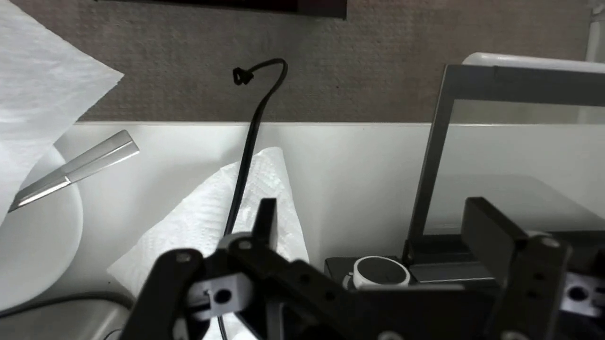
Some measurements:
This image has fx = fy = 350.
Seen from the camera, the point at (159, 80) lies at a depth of 0.989 m.
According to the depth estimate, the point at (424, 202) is 0.296 m from the camera.
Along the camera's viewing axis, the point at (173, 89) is 1.001 m out.
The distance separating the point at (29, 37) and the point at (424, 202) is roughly 0.329 m.
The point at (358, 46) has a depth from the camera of 1.045 m.
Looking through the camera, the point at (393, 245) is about 0.350 m away.
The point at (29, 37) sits 0.251 m from the camera.
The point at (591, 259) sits 0.114 m from the camera.
